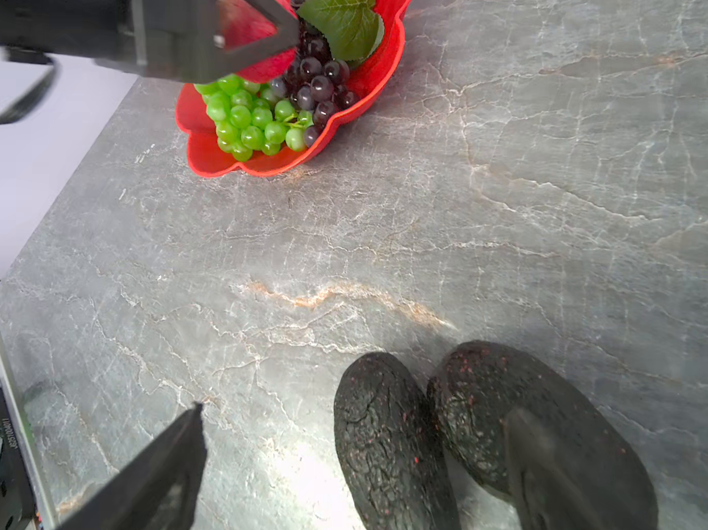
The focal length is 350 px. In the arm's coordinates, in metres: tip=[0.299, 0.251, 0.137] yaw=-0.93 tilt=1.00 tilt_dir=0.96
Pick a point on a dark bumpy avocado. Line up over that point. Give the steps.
Dark bumpy avocado: pixel (388, 445)
Where the gripper would land: (429, 422)
Gap right in the image ≈ -0.017 m
Gap up in the image ≈ -0.008 m
Image right, in the arm's axes = (cos(yaw), sin(yaw)) = (cos(-0.93), sin(-0.93)) = (0.598, -0.802)
Image up, in the arm's axes = (-sin(yaw), cos(yaw)) = (0.802, 0.598)
Move = gap right * image right + gap up * image up = -0.017 * (0.598, -0.802) + (-0.008) * (0.802, 0.598) = (-0.017, 0.009) m
Goal = tip + move = (0.299, 0.251) + (-0.017, 0.009) = (0.282, 0.260) m
Length of the move = sqrt((-0.017)^2 + 0.009^2) = 0.019 m
Lined up to begin with (within 0.02 m)? 0.019 < 0.02, so yes
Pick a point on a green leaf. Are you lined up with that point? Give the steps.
Green leaf: pixel (336, 8)
Where the gripper would land: (429, 422)
Gap right in the image ≈ -0.042 m
Gap up in the image ≈ 0.286 m
Image right, in the arm's axes = (cos(yaw), sin(yaw)) = (cos(-0.93), sin(-0.93)) = (0.598, -0.802)
Image up, in the arm's axes = (-sin(yaw), cos(yaw)) = (0.802, 0.598)
Move = gap right * image right + gap up * image up = -0.042 * (0.598, -0.802) + 0.286 * (0.802, 0.598) = (0.204, 0.205) m
Goal = tip + move = (0.299, 0.251) + (0.204, 0.205) = (0.503, 0.456) m
Length of the move = sqrt(0.204^2 + 0.205^2) = 0.289 m
Lined up (within 0.02 m)? 0.289 >= 0.02, so no
